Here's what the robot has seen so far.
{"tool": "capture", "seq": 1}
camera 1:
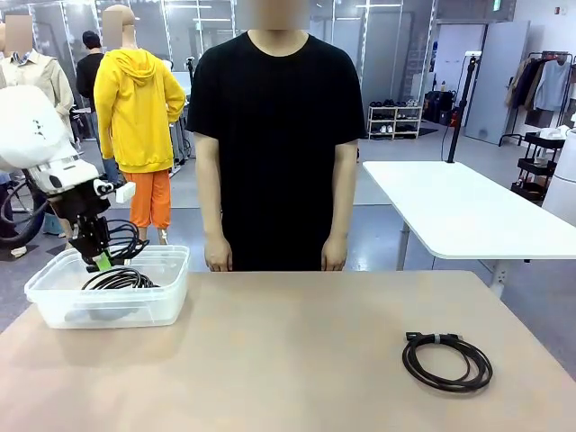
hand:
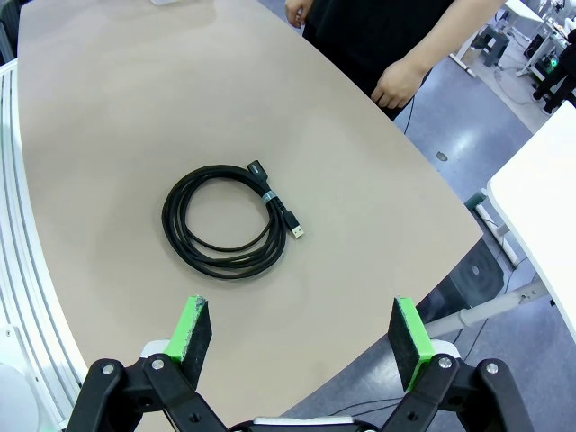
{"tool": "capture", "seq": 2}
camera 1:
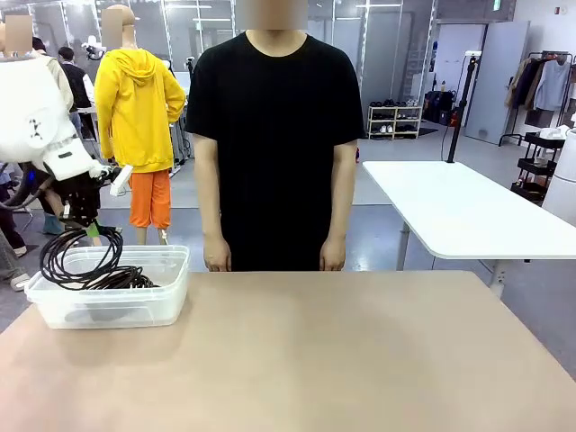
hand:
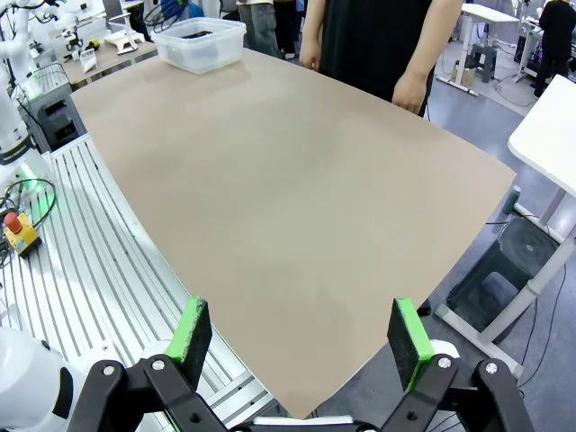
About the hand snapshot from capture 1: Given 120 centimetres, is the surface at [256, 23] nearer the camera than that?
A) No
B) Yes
B)
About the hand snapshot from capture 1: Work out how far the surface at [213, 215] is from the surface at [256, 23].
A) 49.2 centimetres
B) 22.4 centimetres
A)
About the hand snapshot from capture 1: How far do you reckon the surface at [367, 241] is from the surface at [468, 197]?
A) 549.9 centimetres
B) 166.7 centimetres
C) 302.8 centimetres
B)
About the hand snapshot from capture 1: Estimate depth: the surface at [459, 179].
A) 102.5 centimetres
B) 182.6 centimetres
B)
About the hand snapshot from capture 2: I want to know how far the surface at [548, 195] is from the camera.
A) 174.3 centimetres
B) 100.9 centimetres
A)
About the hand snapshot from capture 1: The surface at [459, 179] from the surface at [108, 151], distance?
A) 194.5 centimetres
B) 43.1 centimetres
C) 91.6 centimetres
A)
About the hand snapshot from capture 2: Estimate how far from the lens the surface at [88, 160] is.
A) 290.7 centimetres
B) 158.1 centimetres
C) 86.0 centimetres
C)
